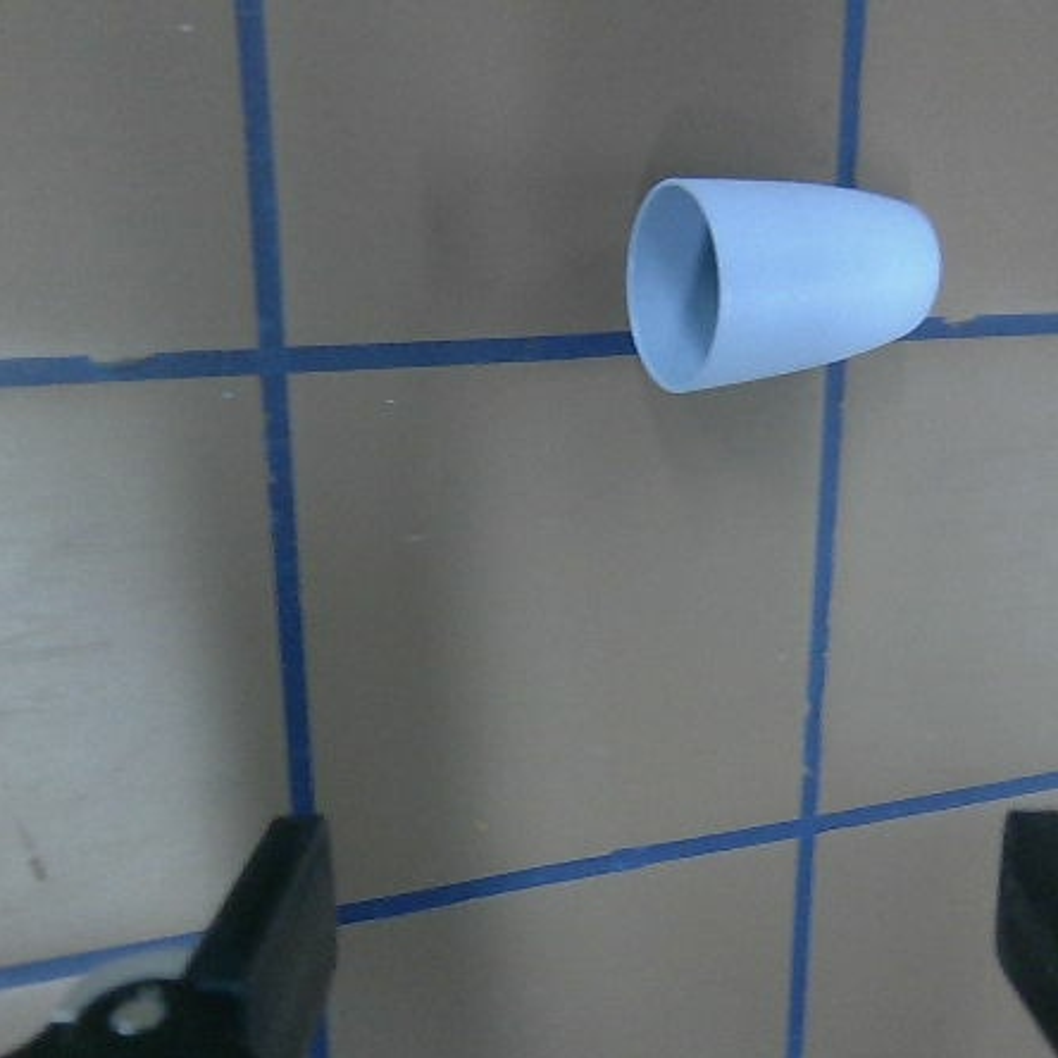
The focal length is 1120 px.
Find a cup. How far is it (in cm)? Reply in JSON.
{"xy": [758, 279], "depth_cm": 38.9}
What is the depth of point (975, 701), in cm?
56.1
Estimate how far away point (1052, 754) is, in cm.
58.5
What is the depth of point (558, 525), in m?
0.47
